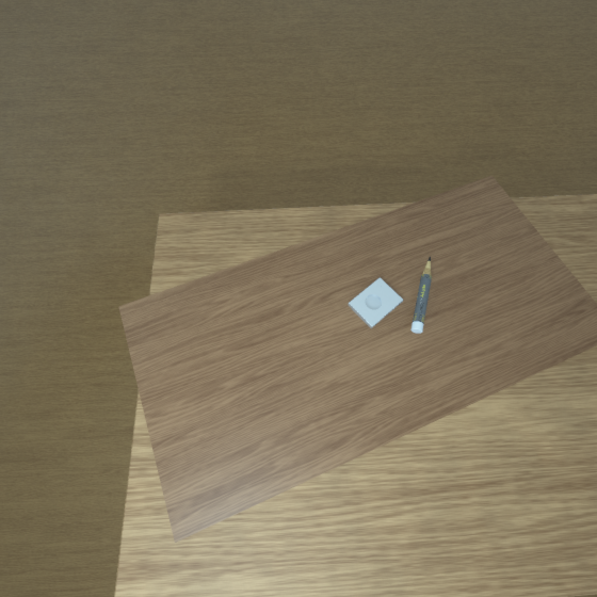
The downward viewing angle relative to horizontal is 65 deg.
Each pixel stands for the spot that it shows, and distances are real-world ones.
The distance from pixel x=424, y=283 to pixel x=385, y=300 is 64 millimetres.
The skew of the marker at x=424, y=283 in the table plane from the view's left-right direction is 73 deg.
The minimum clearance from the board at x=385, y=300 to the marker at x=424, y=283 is 18 millimetres.
